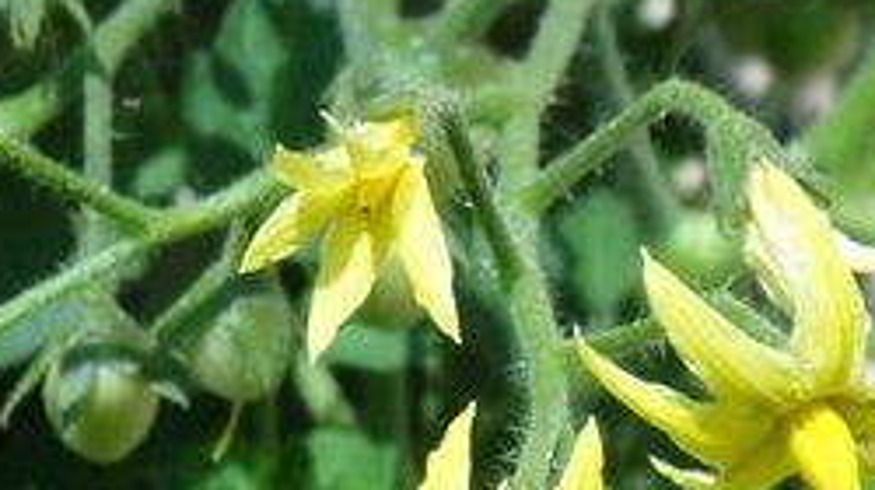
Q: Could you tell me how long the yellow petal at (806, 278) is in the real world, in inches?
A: 0.5 inches or so.
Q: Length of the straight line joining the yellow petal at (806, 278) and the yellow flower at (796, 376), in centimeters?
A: Around 0.6 centimeters.
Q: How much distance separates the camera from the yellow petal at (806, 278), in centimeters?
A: Somewhere near 21.9 centimeters.
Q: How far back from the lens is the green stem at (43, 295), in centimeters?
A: Somewhere near 23.7 centimeters.
